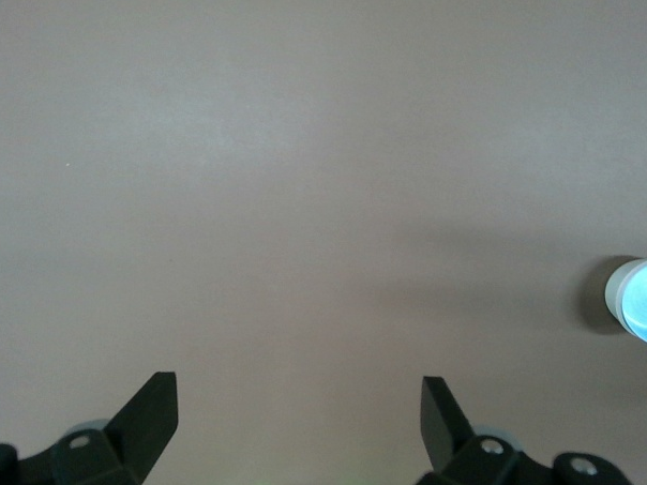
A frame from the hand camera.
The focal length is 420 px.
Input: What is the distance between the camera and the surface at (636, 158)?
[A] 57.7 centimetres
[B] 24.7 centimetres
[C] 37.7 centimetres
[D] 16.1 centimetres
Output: A
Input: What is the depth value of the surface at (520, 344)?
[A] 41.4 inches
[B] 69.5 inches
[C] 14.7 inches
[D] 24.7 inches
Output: D
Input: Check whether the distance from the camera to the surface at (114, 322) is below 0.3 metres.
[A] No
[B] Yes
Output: A
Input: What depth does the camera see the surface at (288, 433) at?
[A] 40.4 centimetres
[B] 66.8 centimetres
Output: B
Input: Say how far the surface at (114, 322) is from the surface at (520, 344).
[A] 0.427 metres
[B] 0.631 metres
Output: B
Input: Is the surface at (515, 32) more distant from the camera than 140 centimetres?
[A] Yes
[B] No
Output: B
